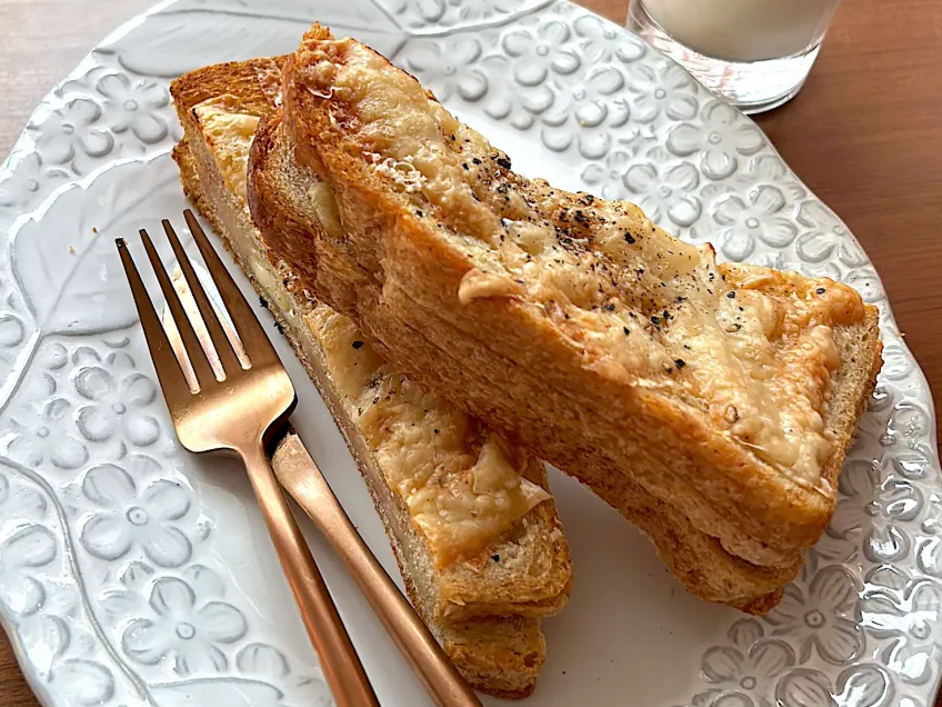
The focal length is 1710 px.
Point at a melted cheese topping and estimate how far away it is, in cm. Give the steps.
Location: (607, 271)
Opposite edges: (304, 76), (824, 414)
Apparent size = sqrt((824 - 304)**2 + (414 - 76)**2) = 620 px
True size ~ 11.1 cm
Distance from the camera = focal length * true size / apparent size = 1710 * 11.1 / 620 = 30.6 cm
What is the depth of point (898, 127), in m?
0.40
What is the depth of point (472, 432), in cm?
30.9
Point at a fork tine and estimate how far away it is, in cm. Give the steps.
Location: (156, 339)
Opposite edges: (120, 239), (182, 408)
Apparent size = sqrt((182 - 120)**2 + (408 - 239)**2) = 180 px
True size ~ 3.4 cm
Distance from the camera = focal length * true size / apparent size = 1710 * 3.4 / 180 = 32.3 cm
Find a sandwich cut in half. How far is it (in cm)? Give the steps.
Location: (394, 424)
Opposite edges: (181, 77), (541, 664)
Apparent size = sqrt((541 - 181)**2 + (664 - 77)**2) = 689 px
True size ~ 12.2 cm
Distance from the camera = focal length * true size / apparent size = 1710 * 12.2 / 689 = 30.3 cm
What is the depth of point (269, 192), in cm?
31.5
